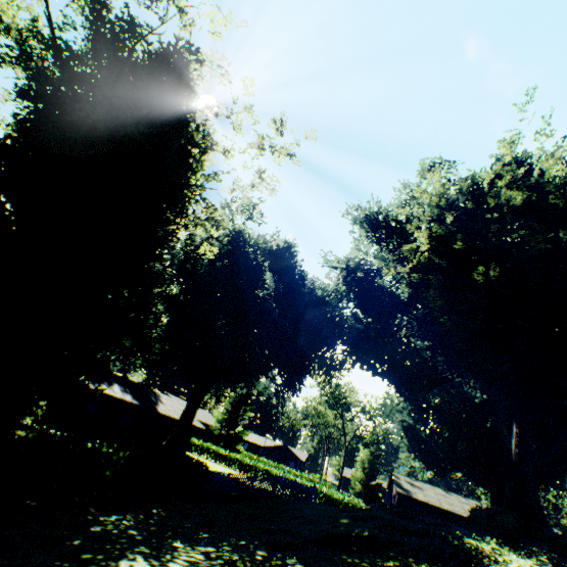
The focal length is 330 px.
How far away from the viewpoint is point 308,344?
35.2 metres

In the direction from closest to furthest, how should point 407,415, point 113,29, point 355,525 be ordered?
point 113,29 → point 355,525 → point 407,415

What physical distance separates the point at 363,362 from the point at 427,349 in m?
5.81

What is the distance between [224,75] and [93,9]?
15.0 ft

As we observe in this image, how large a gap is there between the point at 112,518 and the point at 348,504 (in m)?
31.7

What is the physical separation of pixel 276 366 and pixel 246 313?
38.5 feet

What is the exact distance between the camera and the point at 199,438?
62.7 m

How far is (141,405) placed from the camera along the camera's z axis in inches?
1434

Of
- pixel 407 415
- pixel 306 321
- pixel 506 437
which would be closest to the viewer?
pixel 506 437

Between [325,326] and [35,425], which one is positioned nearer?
[35,425]

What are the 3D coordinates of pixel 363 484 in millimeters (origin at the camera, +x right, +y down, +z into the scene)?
(15936, 39895, 63897)

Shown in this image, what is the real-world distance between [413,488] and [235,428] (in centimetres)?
3583

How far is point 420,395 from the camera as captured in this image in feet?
86.4

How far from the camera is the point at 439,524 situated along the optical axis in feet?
55.1

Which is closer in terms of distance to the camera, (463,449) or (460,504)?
(463,449)

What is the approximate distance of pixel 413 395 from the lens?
1099 inches

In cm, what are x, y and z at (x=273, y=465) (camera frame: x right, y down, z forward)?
(-194, 3793, 6825)

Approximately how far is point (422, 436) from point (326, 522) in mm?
22193

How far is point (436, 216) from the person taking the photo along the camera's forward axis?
28.3 meters

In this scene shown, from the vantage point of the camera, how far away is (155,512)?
47.5ft

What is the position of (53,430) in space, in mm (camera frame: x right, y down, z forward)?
(-15900, 10243, 23610)

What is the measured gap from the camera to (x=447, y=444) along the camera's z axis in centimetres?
3311

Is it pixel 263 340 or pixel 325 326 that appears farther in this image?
pixel 263 340
